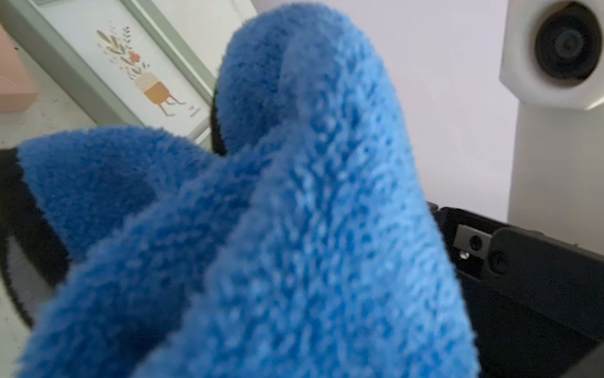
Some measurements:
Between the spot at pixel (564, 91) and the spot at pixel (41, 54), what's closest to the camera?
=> the spot at pixel (564, 91)
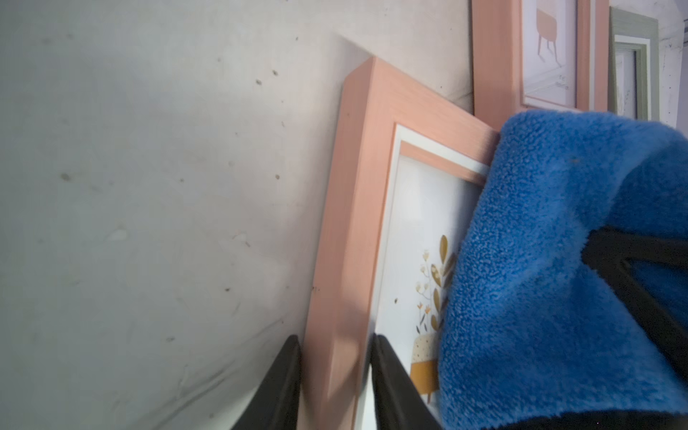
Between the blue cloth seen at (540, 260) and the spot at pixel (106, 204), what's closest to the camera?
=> the spot at pixel (106, 204)
